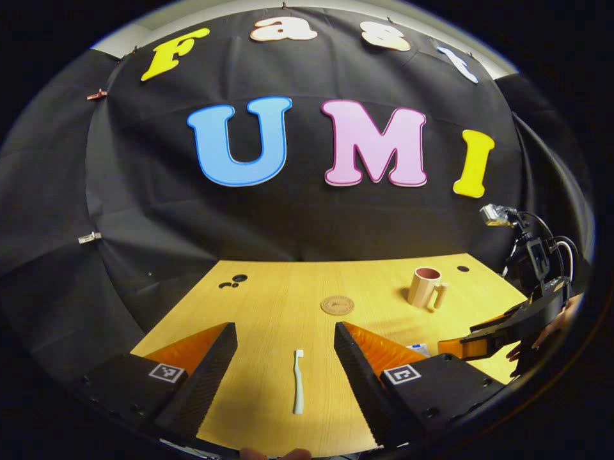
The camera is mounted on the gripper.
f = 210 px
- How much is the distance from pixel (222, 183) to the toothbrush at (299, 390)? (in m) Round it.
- Around 0.64 m, point to point.
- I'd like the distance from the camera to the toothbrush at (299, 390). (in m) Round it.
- The depth is 0.25 m.
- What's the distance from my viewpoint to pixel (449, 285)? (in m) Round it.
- 0.56 m.
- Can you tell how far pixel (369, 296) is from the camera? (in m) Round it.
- Depth: 0.55 m.
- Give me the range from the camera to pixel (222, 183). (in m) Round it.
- Looks like 0.58 m.
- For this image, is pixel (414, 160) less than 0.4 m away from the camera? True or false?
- false
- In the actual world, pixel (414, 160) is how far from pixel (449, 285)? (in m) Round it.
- They're about 0.49 m apart.
